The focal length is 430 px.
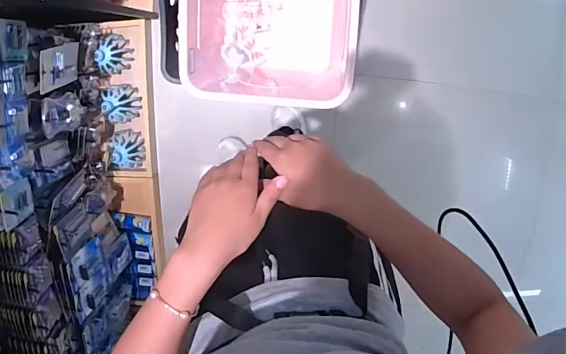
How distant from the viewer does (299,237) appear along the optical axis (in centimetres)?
56.8

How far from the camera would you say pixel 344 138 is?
133.2 cm

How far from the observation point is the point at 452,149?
122.8 cm

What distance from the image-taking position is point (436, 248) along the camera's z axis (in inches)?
14.93

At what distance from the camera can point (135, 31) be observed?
1.194 metres

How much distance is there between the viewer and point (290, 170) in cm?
44.3

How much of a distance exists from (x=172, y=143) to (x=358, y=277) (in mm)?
1023

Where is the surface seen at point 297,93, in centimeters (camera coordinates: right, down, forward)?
(3.2, -18.3, 92.9)

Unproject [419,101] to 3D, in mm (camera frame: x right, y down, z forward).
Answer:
(410, -225, 1215)

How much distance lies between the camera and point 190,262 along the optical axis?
0.385 metres

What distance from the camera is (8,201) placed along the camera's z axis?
0.730 meters

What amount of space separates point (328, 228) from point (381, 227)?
6.91 inches

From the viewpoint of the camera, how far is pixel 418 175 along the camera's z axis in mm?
1276

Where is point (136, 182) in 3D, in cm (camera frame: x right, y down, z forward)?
(-47.8, 1.7, 133.8)
